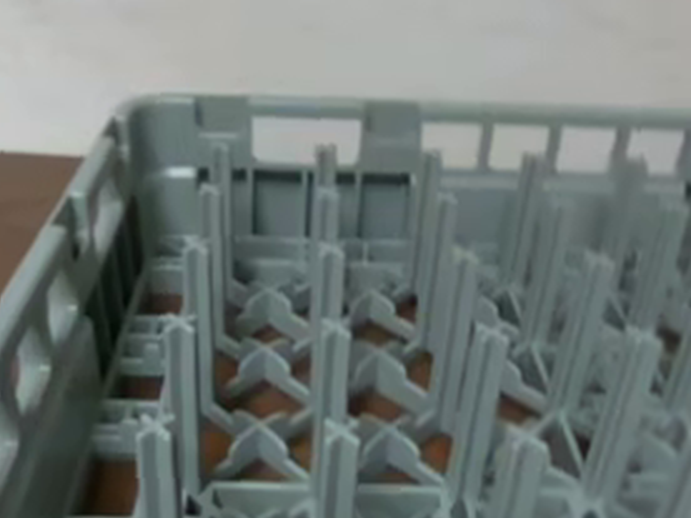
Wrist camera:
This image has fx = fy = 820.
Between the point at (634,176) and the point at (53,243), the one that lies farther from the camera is the point at (634,176).
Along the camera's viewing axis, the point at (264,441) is 0.329 meters out.
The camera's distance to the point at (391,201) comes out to 0.482 meters.
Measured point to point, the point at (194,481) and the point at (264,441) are 0.036 meters apart.
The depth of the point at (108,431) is 0.334 meters.
